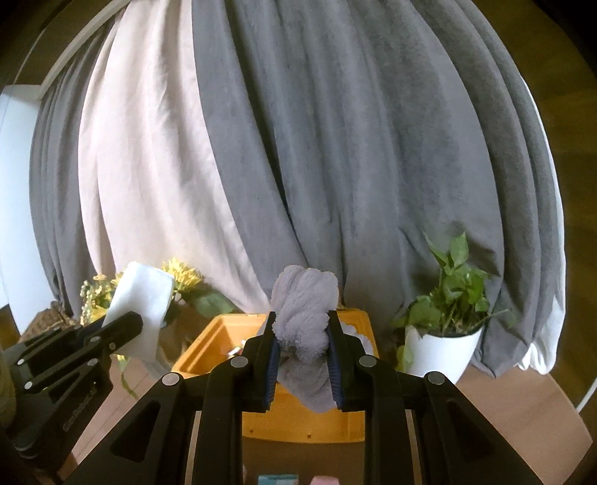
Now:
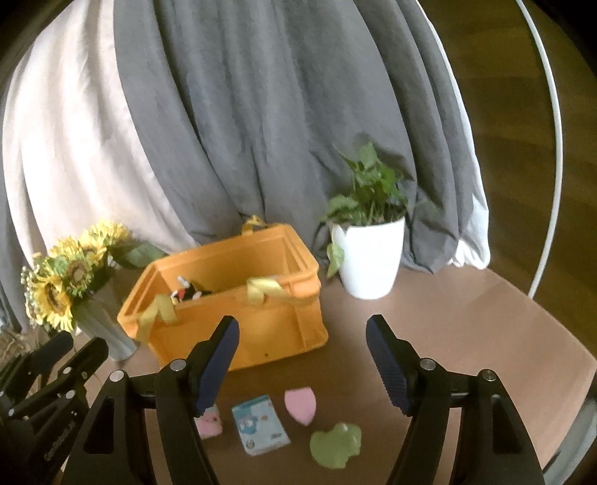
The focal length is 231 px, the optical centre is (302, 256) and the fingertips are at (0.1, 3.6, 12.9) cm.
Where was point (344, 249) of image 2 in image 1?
[415, 351]
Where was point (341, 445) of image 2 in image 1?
out of view
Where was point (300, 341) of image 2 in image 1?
[345, 431]
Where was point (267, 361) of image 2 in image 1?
[308, 442]
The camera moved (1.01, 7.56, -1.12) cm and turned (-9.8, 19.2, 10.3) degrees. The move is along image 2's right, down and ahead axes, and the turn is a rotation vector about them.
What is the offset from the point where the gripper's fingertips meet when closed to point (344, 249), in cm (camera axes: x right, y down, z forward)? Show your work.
Same point in image 1: (415, 351)
Lens distortion: too large to triangulate
Depth ~ 36.9 cm
Right of the camera = (x - centre x) * depth / focal length = (344 - 302) * 36.9 / 231 = 6.7 cm
Down from the camera = (y - centre y) * depth / focal length = (249 - 256) * 36.9 / 231 = -1.1 cm
From the fingertips = (right, down, depth) - fingertips = (6.7, -1.1, 36.9) - (0.1, 3.6, 12.9) = (6.6, -4.7, 24.0) cm
Between the fingers? no
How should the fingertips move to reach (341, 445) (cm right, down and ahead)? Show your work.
Same point in image 1: out of view, so can't triangulate
Depth ~ 17.2 cm
Right of the camera ~ 3.9 cm
Down from the camera ~ 19.1 cm
From the fingertips = (right, down, depth) - fingertips = (3.9, 19.1, 17.2) - (0.1, 3.6, 12.9) = (3.8, 15.5, 4.3) cm
Between the fingers? no
